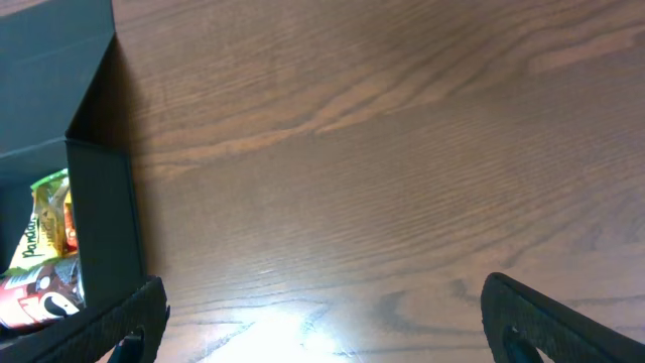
Is the yellow Apollo cake packet at (41, 246) left or right of the robot hand?
=> Confirmed: left.
How far does the hand have to reach forward to get level with the yellow Apollo cake packet at (41, 246)?
=> Estimated 19.9 centimeters.
